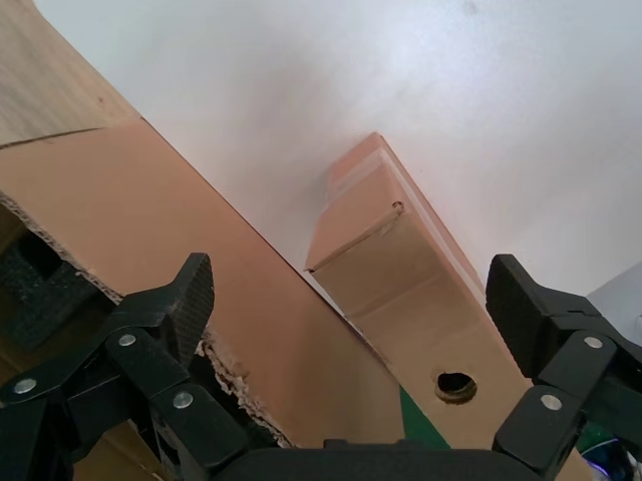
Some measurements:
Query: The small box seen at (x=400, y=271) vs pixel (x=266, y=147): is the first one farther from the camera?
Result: No.
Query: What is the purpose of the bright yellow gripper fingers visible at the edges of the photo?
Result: The gripper fingers are black, not yellow.
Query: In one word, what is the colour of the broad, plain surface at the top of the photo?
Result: White
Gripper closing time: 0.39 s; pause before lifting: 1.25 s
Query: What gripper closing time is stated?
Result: The stated gripper closing time is 0.39 s.
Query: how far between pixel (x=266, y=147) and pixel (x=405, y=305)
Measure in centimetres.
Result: 22.9 cm.
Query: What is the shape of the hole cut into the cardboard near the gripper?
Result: The hole is round.
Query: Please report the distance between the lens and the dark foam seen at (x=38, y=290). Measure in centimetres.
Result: 43.0 cm.
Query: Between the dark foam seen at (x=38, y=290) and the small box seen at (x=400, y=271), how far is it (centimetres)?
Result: 39.9 cm.
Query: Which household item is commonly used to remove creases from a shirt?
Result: A clothes iron
